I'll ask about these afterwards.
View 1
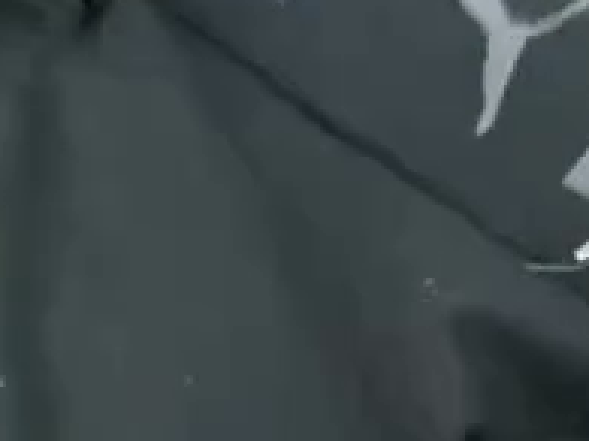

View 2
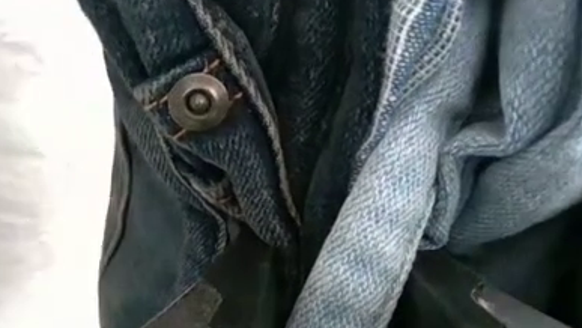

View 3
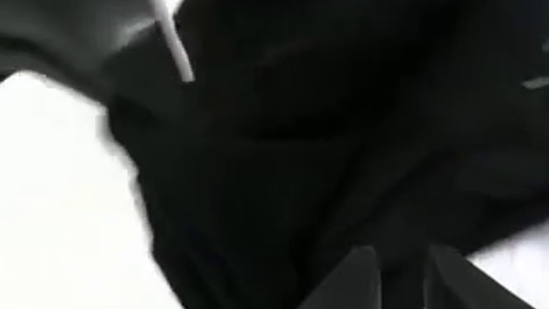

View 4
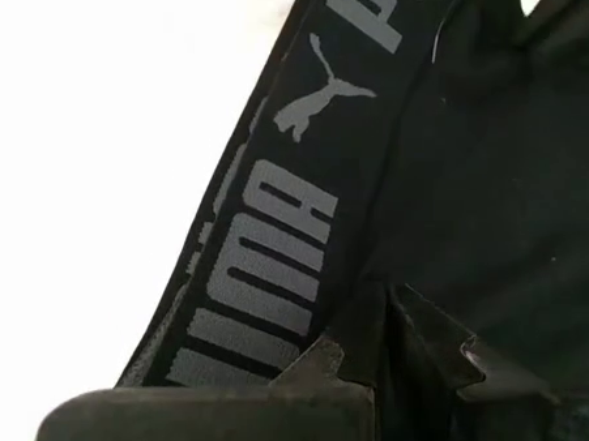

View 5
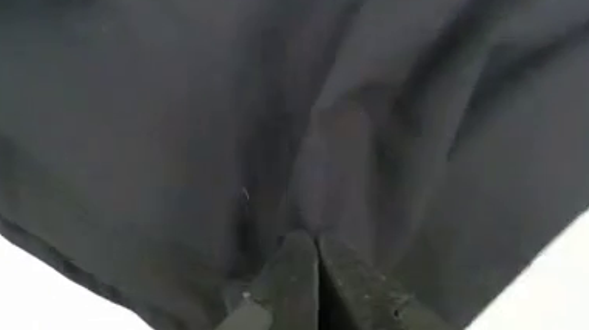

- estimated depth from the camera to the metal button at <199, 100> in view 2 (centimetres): 9
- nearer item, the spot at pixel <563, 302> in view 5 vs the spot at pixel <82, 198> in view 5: spot at pixel <82, 198> in view 5
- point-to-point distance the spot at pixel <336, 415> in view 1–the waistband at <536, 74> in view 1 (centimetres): 5
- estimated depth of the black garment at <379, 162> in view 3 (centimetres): 23
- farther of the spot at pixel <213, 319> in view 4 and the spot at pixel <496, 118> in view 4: spot at pixel <496, 118> in view 4
